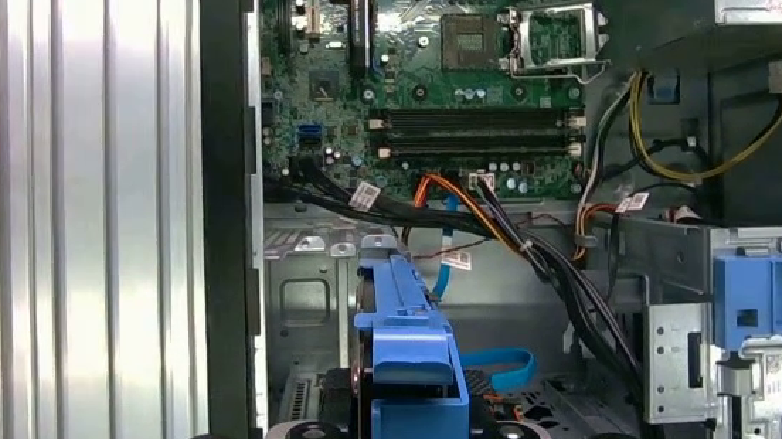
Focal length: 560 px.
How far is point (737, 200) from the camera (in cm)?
40.8
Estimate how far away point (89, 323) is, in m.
0.43
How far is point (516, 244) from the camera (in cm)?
37.2
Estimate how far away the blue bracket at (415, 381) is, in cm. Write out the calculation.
Real span ≈ 2.0 cm
Edges: (375, 386), (463, 377)
Span in the image = sqrt((463 - 375)^2 + (386 - 377)^2) = 88 px
Distance from the camera = focal length * real span / span in the image = 560 * 2.0 / 88 = 12.7 cm
